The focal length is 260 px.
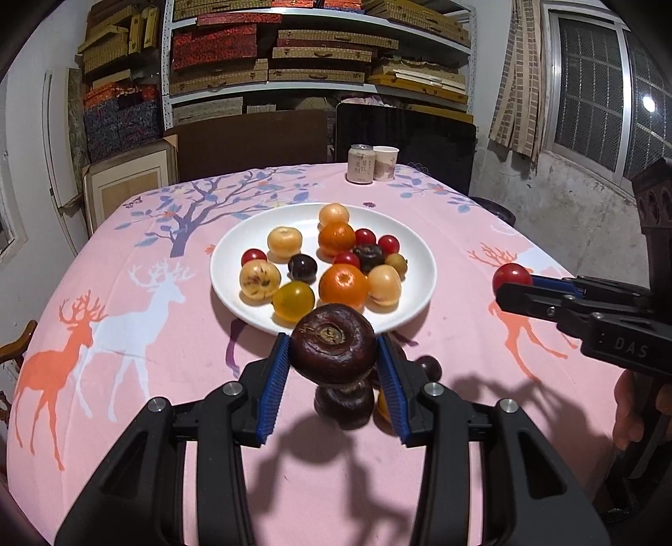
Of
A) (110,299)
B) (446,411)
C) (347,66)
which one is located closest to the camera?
(446,411)

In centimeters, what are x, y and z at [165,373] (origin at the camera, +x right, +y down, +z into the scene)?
(-15.0, 8.7, 18.5)

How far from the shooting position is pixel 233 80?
3.200ft

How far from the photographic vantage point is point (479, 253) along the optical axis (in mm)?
367

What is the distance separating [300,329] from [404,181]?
62.0 cm

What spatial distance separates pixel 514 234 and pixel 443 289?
27.5 cm

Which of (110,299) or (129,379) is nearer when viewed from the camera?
(129,379)

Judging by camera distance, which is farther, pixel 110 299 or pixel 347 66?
pixel 347 66

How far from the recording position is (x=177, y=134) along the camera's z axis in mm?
1036

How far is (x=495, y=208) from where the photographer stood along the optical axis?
1362mm

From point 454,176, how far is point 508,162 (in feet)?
1.348

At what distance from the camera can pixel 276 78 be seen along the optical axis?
1.042 m

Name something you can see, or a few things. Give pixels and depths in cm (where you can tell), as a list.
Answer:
- drink can (360, 164): 56.5 cm
- paper cup (385, 163): 58.9 cm
- pink deer-print cloth (126, 336): 20.6 cm
- dark brown water chestnut (333, 343)
- white plate (227, 277): 26.8 cm

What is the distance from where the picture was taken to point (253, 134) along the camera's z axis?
3.868 ft

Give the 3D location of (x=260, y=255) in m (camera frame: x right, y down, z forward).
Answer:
(-0.081, -0.025, 0.284)

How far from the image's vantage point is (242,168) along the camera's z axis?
124.7 cm

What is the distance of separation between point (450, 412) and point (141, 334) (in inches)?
11.00

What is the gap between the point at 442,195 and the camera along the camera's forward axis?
1.828 ft
